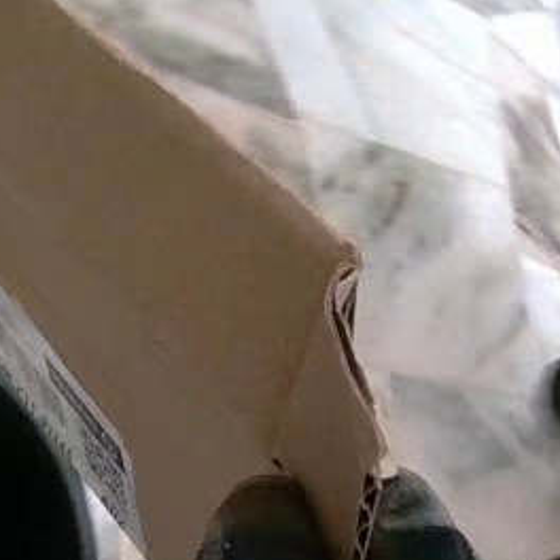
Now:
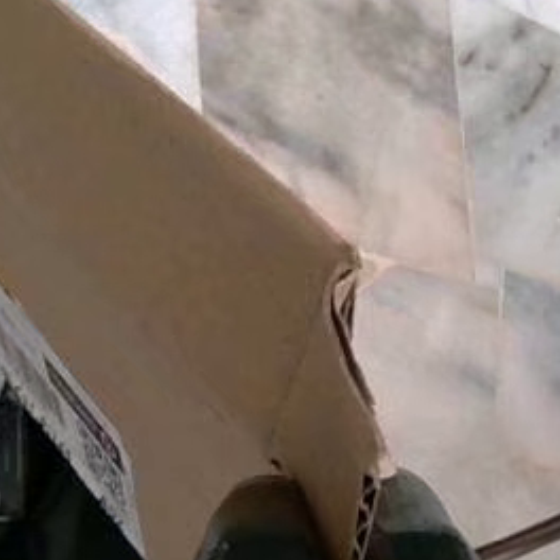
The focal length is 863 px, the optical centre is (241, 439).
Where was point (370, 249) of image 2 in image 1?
hidden
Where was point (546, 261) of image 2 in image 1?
[427, 361]
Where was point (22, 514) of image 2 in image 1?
out of view
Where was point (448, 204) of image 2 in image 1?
hidden
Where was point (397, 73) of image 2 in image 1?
hidden
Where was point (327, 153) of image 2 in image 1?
hidden
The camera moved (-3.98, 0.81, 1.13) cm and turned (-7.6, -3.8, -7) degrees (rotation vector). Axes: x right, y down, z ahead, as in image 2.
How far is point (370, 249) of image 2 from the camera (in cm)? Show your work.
Same point in image 1: hidden, so can't triangulate
Estimated depth ≈ 85.2 cm
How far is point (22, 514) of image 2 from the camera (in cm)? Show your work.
Same point in image 1: out of view, so can't triangulate
Estimated depth ≈ 63.4 cm
